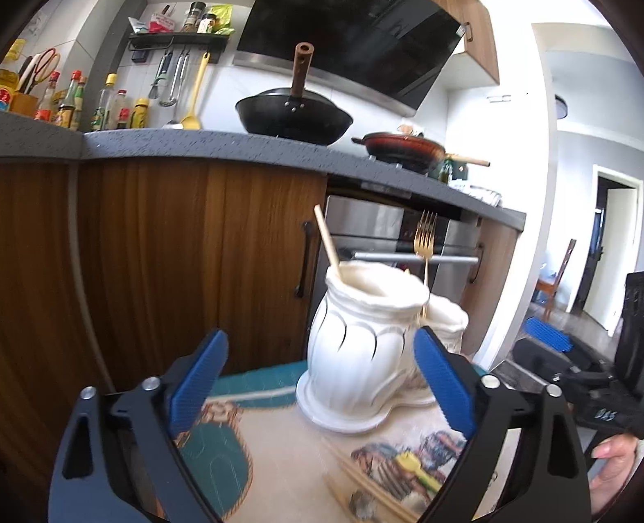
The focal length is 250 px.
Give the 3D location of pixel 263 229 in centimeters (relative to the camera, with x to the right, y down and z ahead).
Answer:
(-10.4, -5.6, 43.4)

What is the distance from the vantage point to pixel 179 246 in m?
0.38

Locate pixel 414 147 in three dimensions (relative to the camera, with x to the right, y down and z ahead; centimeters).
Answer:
(31.6, -38.7, 75.7)

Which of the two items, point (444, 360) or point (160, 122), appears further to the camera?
point (160, 122)

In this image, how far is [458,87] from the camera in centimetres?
110.6

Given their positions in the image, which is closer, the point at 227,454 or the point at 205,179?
the point at 227,454

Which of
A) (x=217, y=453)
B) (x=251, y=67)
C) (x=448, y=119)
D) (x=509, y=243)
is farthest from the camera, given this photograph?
(x=448, y=119)

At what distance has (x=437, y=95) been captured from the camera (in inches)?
46.31

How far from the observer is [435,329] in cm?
21.0

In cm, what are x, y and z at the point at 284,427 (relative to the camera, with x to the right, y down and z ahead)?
(-3.6, 15.9, 20.2)

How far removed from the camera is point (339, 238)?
510 millimetres

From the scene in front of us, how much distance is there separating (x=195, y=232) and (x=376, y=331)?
342mm

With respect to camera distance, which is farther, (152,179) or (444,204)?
(444,204)

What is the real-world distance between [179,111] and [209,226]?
0.66 meters

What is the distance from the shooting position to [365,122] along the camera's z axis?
3.442ft

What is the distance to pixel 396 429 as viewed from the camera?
8.43 inches

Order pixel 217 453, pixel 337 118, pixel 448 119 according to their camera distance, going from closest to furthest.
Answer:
pixel 217 453 < pixel 337 118 < pixel 448 119

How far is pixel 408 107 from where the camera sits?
3.395 ft

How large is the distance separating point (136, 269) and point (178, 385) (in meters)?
0.40

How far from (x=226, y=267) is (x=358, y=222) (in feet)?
0.91

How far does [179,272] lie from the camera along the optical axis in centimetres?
38.9

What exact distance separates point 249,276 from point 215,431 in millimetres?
305

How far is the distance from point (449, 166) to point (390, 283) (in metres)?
1.11
